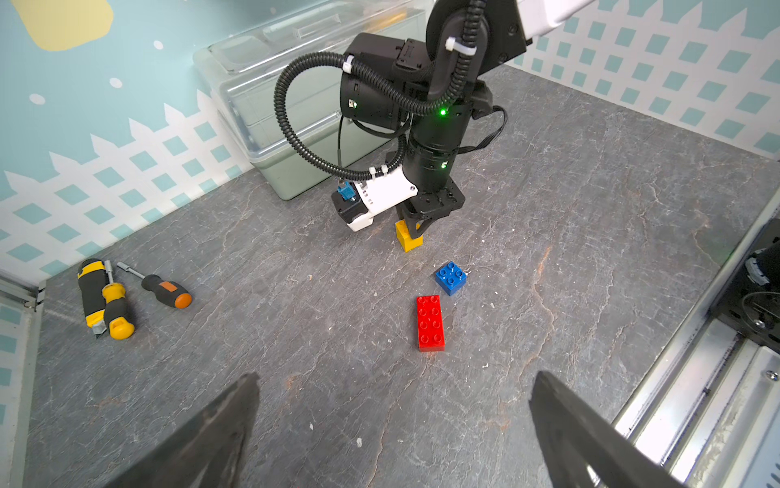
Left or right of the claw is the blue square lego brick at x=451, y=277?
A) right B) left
A) right
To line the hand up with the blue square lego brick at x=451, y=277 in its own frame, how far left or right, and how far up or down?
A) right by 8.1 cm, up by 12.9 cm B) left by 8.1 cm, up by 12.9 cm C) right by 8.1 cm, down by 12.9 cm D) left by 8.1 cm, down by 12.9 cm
C) right by 8.1 cm, down by 12.9 cm
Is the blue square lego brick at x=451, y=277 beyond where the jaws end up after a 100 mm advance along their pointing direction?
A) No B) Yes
B) Yes
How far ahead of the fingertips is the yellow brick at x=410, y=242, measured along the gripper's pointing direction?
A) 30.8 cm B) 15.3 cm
A) 30.8 cm
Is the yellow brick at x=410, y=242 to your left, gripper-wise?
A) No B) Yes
A) No
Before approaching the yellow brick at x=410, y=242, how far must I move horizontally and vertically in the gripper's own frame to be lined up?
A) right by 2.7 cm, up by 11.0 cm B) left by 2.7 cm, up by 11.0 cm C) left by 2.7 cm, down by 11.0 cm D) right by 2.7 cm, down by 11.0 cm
D) right by 2.7 cm, down by 11.0 cm
